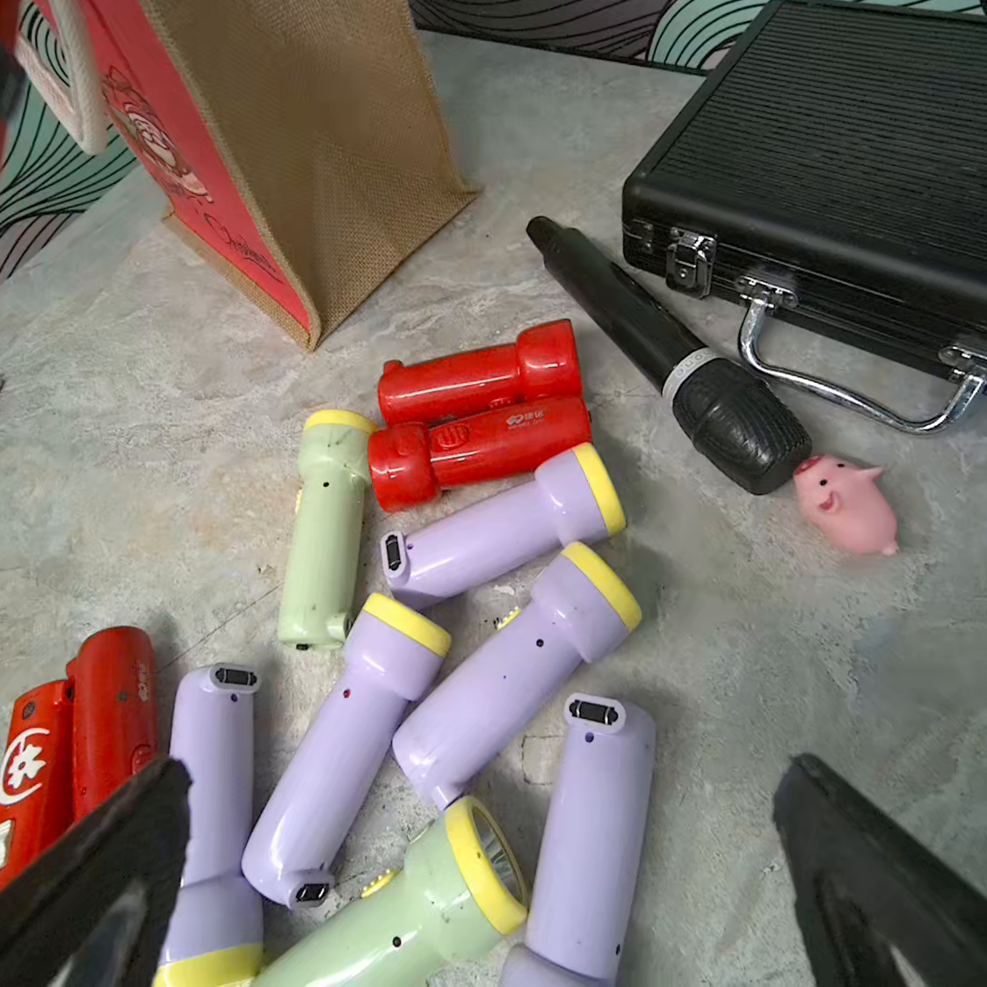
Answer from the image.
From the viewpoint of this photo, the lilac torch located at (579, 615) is 26.0 centimeters away.
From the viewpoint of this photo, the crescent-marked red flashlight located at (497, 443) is 32.6 centimeters away.
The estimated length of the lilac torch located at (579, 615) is 12.2 centimeters.
